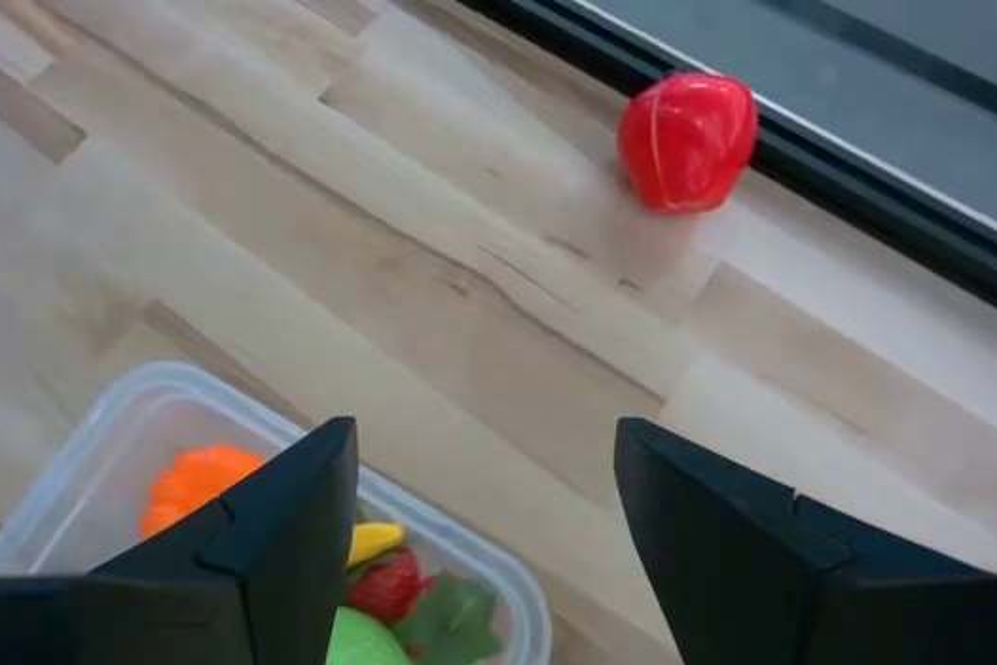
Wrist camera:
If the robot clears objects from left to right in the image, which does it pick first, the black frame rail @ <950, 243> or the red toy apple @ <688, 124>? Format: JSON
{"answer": "the red toy apple"}
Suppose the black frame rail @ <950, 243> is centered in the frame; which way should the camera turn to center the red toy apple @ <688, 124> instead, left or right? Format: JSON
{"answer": "left"}
